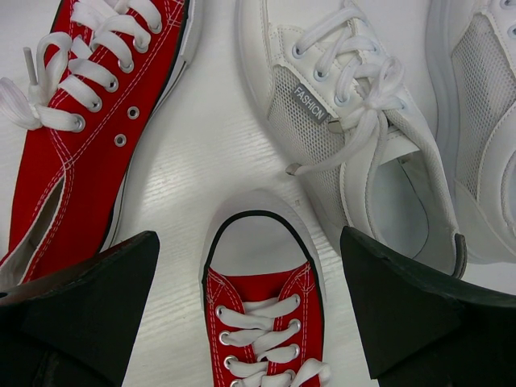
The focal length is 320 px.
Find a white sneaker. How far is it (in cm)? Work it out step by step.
Location: (335, 104)
Edge pixels: (294, 162), (417, 108)
Apparent span = √((417 − 294)² + (162 − 108)²) = 134 px
Actual span ≈ 7.8 cm
Distance = focal length × actual span / apparent span = 320 × 7.8 / 134 = 18.6 cm
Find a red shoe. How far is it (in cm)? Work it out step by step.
Location: (262, 281)
Edge pixels: (202, 293), (323, 287)
Apparent span = √((323 − 202)² + (293 − 287)²) = 121 px
Actual span ≈ 8.4 cm
Distance = focal length × actual span / apparent span = 320 × 8.4 / 121 = 22.2 cm
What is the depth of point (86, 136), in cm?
17.5
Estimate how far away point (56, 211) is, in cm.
17.8
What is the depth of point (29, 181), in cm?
19.7
